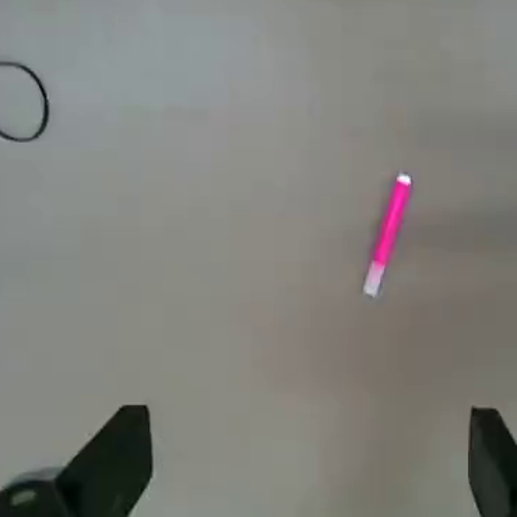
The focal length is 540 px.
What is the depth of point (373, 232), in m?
0.58
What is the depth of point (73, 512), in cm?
10.5
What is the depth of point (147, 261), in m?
0.58
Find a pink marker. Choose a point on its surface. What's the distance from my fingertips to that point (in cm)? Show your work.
Where the fingertips would meet: at (313, 415), depth ≈ 15.6 cm
Pink marker: at (387, 236), depth ≈ 57.2 cm
Forward = object depth - fingertip depth = 57.2 - 15.6 = 41.6 cm
Right of the fingertips ≈ 5.6 cm
Down from the fingertips ≈ -5.4 cm
Total distance = √(forward² + right² + down²) = √(41.6² + 5.6² + (-5.4)²) = 42.3 cm
